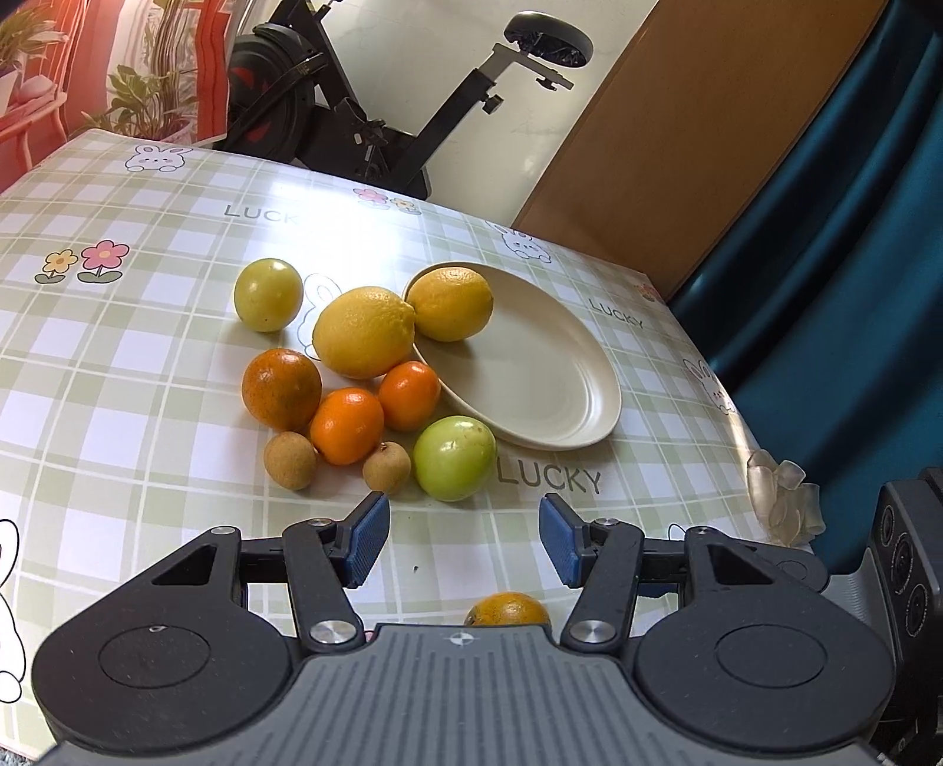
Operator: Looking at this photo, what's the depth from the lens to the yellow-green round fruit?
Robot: Its depth is about 24.1 cm.
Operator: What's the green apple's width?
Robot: 4.8 cm or so.
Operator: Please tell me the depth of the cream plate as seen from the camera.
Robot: Close to 36.4 cm.
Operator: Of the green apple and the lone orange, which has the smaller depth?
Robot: The lone orange is the nearer one.
